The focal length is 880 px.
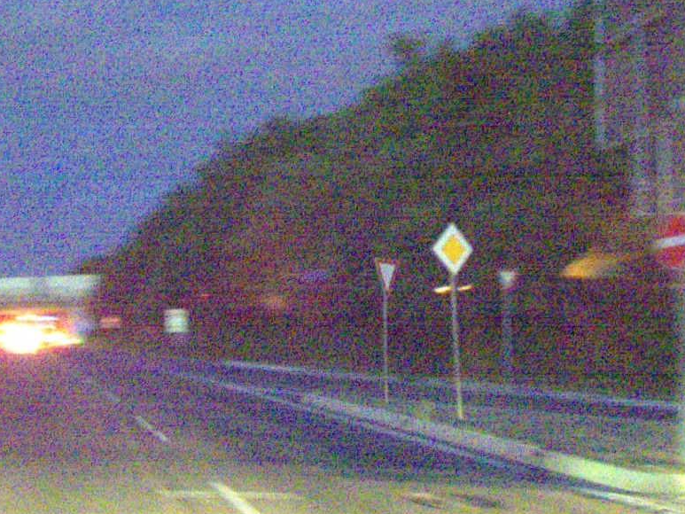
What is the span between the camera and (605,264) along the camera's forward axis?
27.9 m

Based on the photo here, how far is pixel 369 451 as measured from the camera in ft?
38.1

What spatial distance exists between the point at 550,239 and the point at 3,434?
2177cm

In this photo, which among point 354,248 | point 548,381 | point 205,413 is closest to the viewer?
point 205,413

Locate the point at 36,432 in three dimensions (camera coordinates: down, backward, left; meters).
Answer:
(2.47, -12.12, 4.37)

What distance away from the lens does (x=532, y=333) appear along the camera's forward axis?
101 feet

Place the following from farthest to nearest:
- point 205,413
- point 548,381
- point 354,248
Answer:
point 354,248
point 548,381
point 205,413

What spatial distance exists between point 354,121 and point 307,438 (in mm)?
45958

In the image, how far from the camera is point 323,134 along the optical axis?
67360 mm

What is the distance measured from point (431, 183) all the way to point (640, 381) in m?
15.8

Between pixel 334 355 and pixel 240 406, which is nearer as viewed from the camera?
pixel 240 406

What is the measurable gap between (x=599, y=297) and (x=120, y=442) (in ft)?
73.9

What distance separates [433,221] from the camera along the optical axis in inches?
1410

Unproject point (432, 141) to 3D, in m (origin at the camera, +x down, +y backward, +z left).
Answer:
(-5.05, -42.06, -3.85)

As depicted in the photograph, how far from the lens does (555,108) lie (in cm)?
4099

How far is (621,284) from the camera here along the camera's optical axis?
32.3m

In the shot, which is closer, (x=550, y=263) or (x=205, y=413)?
(x=205, y=413)

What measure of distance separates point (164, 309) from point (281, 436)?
63.7 metres

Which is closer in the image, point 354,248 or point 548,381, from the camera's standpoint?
point 548,381

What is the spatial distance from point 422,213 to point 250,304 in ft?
62.7

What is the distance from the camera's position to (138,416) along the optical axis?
1512 cm

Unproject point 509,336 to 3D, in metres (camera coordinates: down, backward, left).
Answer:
(2.66, -32.00, -5.47)

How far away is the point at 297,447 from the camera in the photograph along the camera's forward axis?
38.3 feet
